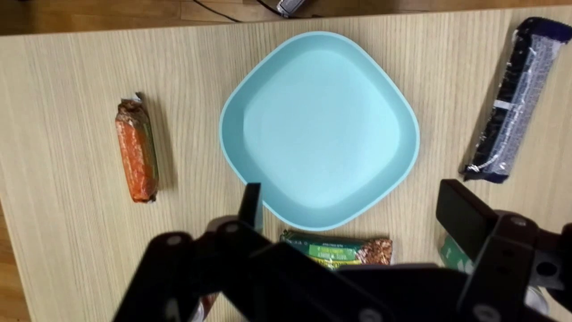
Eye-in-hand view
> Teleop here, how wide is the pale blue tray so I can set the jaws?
The pale blue tray: about 18.7 cm.
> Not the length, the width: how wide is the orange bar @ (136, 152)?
3.7 cm, roughly.
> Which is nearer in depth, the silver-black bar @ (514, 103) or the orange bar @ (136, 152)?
The silver-black bar.
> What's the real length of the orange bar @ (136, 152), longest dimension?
Approximately 12.0 cm.
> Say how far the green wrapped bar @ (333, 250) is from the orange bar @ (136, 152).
Around 24.8 cm.
